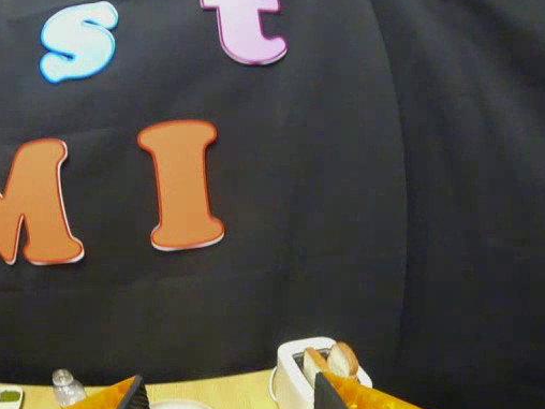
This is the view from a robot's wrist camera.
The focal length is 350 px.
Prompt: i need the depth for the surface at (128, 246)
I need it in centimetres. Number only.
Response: 68

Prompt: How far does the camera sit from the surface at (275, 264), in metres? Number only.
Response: 0.77

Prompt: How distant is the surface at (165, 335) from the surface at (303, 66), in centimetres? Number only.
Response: 78

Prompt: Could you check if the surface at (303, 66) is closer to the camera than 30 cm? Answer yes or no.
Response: No

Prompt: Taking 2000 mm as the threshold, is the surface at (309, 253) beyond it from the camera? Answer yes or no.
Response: No

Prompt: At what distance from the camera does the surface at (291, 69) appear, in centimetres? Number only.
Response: 73

